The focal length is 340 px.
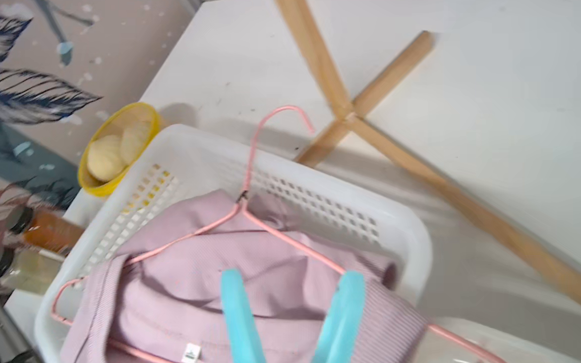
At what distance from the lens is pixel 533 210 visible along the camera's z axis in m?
0.299

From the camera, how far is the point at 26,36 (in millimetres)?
612

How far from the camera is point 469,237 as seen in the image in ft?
1.015

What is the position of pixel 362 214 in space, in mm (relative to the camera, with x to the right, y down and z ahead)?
(55, 24, 260)

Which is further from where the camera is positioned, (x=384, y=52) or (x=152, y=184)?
(x=384, y=52)

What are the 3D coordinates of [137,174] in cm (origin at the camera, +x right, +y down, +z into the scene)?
(-18.4, -0.7, 40.5)

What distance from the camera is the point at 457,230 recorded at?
1.038 feet

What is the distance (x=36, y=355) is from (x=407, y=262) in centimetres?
55.7

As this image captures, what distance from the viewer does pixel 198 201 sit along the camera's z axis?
33.2 centimetres

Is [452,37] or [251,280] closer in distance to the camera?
[251,280]

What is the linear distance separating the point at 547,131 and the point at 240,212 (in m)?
0.296

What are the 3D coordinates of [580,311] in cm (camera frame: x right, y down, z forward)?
(21.5, 9.1, 25.1)

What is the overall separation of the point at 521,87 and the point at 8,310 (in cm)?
82.6

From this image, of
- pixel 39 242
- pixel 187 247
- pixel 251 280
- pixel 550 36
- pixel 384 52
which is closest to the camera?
pixel 251 280

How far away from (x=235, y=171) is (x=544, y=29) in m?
0.364

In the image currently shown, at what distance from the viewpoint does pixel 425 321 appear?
18.3 centimetres

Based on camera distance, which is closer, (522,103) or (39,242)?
(522,103)

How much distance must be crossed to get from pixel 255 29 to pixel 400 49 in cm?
29.7

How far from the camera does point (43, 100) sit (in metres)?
0.647

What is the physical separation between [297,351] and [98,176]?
484 mm

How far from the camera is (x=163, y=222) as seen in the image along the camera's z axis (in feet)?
1.092

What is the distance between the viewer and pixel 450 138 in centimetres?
36.7

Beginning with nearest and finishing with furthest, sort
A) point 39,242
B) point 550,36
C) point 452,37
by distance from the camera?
point 550,36 < point 452,37 < point 39,242
